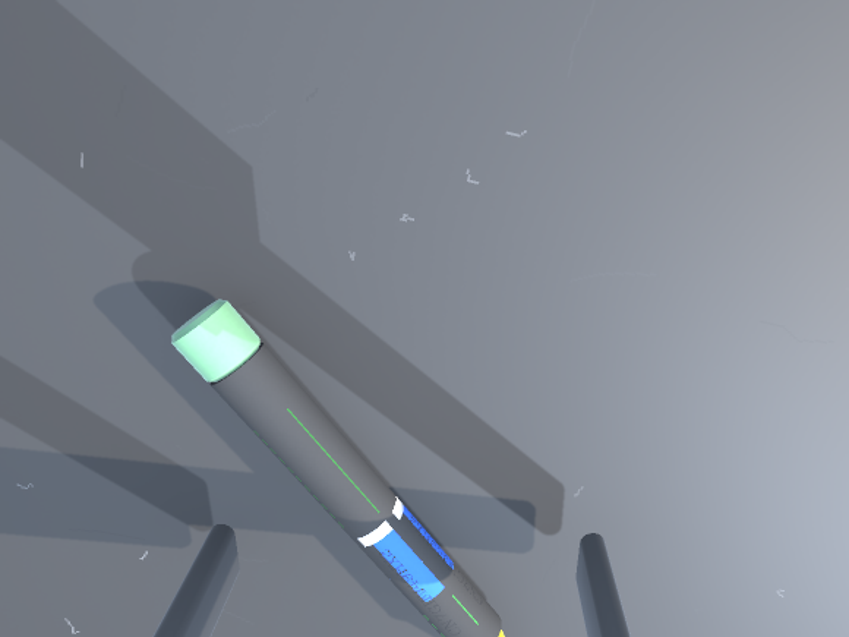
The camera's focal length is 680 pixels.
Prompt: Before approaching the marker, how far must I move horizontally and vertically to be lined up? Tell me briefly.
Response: 1.1cm to the left and 2.0cm up, then it's aligned.

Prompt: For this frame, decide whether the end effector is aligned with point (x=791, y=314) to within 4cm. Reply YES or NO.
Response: NO

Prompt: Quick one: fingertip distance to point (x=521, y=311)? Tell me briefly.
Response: 5.6cm.

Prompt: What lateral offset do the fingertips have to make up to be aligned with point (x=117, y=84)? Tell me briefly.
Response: From here, 4.5cm to the left.

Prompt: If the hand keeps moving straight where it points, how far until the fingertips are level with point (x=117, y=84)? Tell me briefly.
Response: Approximately 0.8cm.

